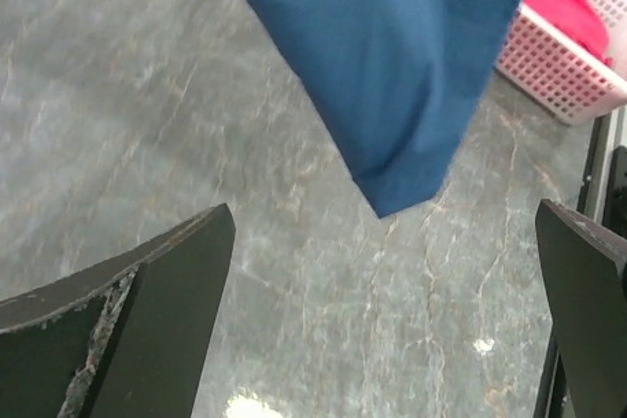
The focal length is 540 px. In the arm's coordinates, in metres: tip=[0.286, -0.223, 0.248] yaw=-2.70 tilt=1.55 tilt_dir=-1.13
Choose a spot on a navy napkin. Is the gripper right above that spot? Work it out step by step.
Navy napkin: at (382, 66)
Going straight down, the gripper lands at: (229, 408)
Gap right in the picture ≈ 0.003 m
Gap up in the picture ≈ 0.073 m
Picture right, in the arm's axes = (cos(yaw), sin(yaw)) = (cos(-2.70), sin(-2.70)) = (-0.904, -0.427)
Picture up, in the arm's axes = (-sin(yaw), cos(yaw)) = (0.427, -0.904)
Move = gap right × picture right + gap up × picture up = 0.003 × (-0.904, -0.427) + 0.073 × (0.427, -0.904) = (0.028, -0.067) m
New position = tip + move = (0.286, -0.223) + (0.028, -0.067) = (0.314, -0.290) m
Length of the move = √(0.028² + (-0.067)²) = 0.073 m
Lined up (within 0.02 m)? 0.073 ≥ 0.02, so no
